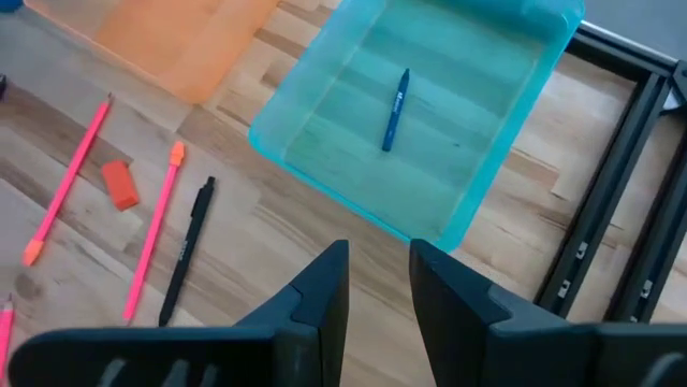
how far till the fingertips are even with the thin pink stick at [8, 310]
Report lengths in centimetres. Roughly 16.7 centimetres.
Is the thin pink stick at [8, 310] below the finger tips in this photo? Yes.
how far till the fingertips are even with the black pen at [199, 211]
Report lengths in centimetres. Roughly 21.0 centimetres.
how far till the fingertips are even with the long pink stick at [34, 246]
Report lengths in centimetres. Roughly 19.7 centimetres.
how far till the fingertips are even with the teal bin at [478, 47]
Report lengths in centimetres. Roughly 29.5 centimetres.
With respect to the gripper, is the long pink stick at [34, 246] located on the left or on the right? Left.
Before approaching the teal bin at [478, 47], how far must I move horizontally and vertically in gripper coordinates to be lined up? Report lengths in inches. 4.8 inches to the right, then 2.8 inches up.
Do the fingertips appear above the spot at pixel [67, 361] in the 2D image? Yes.
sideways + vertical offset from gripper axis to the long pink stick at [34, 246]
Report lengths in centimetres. 31.7 centimetres to the left, then 10.8 centimetres down.
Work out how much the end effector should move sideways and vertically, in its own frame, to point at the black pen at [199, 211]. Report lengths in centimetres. 15.7 centimetres to the left, then 7.6 centimetres down.
